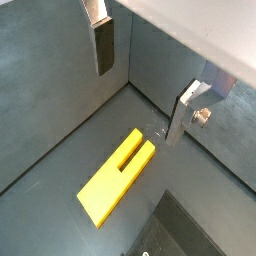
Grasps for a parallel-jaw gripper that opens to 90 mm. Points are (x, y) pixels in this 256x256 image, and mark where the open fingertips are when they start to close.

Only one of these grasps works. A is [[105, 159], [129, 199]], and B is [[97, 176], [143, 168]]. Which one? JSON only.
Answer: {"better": "A", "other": "too_narrow"}

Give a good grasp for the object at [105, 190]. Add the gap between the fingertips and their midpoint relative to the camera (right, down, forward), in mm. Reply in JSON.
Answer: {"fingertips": [[105, 158], [133, 193]], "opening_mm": 75, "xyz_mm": [-11, 65, 296]}

